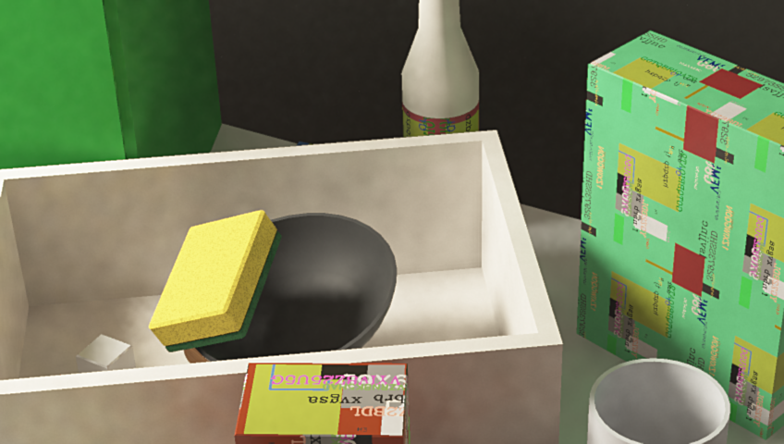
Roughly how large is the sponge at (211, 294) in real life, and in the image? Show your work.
Actual span ≈ 10.4 cm
Endpoints: (189, 347), (246, 214)
Span in the image = sqrt((246 - 189)^2 + (347 - 214)^2) = 145 px
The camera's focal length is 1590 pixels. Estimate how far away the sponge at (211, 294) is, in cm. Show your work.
Distance from the camera = focal length * actual span / span in the image = 1590 * 10.4 / 145 = 114.0 cm
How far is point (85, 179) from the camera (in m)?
1.171
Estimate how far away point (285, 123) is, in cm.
177.3
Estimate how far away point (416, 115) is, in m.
1.233
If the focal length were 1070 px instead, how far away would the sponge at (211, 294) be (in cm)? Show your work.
Distance from the camera = focal length * actual span / span in the image = 1070 * 10.4 / 145 = 76.7 cm
